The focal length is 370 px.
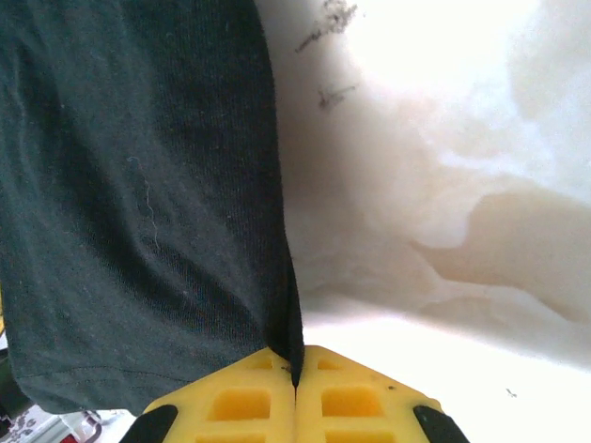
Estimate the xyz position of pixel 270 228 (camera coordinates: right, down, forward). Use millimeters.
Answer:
(-7, 2, 96)

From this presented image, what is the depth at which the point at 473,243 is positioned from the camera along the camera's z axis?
8.1 cm

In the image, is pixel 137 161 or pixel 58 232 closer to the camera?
pixel 137 161

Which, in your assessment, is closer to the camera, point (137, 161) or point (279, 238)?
point (279, 238)

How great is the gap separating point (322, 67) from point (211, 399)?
0.073 m

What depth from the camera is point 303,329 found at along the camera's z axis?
131 millimetres

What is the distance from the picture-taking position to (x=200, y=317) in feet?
0.418

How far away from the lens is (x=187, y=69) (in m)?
0.090

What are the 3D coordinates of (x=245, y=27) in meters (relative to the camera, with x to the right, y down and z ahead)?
(-0.011, -0.044, 0.084)

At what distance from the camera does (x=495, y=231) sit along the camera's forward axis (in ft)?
0.253

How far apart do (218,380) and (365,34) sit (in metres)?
0.075

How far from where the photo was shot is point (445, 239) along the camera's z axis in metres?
0.085

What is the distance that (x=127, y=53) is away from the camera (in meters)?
0.102

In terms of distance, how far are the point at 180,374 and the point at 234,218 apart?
9.3cm

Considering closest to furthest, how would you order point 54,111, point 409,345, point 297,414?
1. point 297,414
2. point 409,345
3. point 54,111

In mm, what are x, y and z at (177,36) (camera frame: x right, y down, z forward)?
(-28, -45, 89)

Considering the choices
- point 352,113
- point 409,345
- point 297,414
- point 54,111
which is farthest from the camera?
point 54,111

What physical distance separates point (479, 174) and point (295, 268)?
0.063 meters

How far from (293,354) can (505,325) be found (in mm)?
50

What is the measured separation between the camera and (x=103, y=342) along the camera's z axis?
17.4 centimetres

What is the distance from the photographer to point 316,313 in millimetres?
123

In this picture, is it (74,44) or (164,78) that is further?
(74,44)
